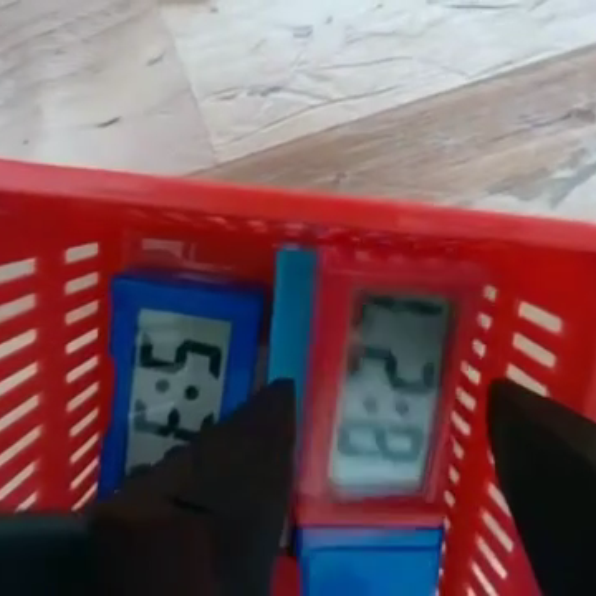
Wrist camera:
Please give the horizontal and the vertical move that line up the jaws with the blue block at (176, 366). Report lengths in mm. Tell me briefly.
48 millimetres left and 0 millimetres up.

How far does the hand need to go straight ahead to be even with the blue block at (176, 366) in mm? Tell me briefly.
13 millimetres along the approach axis.

